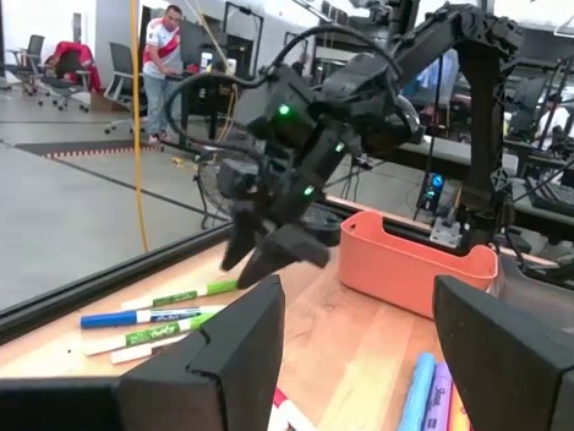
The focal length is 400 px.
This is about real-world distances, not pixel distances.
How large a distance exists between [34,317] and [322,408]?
10.39 inches

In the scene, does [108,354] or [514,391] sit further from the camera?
[108,354]

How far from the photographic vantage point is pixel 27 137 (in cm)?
438.4

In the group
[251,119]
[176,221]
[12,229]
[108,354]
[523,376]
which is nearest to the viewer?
[523,376]

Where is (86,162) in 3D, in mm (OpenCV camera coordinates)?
(-1902, -506, 3930)

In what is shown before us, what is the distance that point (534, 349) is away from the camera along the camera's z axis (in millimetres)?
61

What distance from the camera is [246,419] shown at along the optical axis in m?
0.072

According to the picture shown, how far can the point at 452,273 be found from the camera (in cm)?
44.6

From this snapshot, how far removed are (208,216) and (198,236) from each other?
8.301 ft

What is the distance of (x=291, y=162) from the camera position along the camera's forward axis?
432 millimetres

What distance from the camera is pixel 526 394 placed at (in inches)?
2.46

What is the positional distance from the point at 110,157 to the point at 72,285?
13.706 feet

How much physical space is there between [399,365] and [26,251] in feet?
7.684

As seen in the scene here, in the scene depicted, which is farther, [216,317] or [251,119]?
[251,119]

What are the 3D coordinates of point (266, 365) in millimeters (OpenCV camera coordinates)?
(-4, 32, 84)

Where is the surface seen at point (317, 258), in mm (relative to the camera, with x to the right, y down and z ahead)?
(32, 45, 405)

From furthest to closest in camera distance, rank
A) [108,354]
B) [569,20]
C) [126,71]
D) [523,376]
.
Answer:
[126,71] → [569,20] → [108,354] → [523,376]

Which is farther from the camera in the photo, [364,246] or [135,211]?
[135,211]

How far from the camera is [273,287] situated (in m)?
0.098

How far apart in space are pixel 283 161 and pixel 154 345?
22.0 cm

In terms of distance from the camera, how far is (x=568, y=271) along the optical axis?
62.5 cm

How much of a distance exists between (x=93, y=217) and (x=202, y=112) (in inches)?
102.72

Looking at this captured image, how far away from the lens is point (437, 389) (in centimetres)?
34.3
